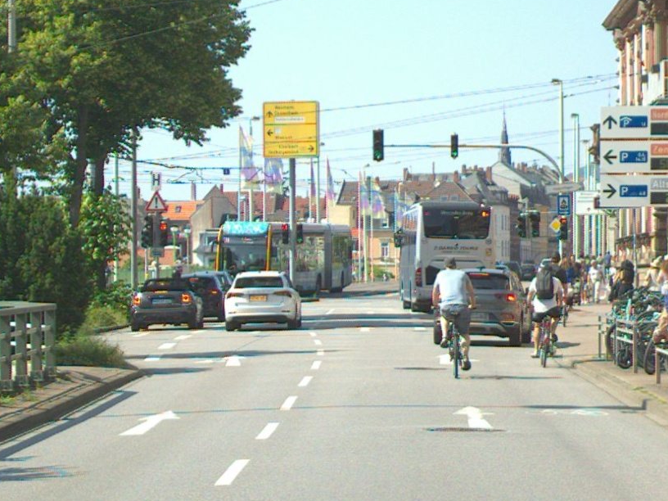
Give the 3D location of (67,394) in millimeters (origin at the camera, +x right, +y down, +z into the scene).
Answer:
(-3358, 1806, 35450)

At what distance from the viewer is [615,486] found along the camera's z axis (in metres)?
20.8

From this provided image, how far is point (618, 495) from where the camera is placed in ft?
65.4

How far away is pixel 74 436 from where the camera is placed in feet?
93.7

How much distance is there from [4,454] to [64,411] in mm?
6205

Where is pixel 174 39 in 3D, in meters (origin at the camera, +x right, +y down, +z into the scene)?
(-4.12, -5.42, 72.99)

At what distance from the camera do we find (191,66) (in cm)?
7296

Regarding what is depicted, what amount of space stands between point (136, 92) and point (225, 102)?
229 centimetres

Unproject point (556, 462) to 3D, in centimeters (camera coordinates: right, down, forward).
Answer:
(188, 178, 2366)

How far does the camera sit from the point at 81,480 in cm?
2219

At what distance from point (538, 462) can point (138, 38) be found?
4801 cm

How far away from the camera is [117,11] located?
71051mm

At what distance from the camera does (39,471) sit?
23.3m

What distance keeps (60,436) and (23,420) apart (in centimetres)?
146

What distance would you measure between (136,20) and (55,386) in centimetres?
3481

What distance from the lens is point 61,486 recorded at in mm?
21282

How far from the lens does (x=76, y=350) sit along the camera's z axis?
127 ft
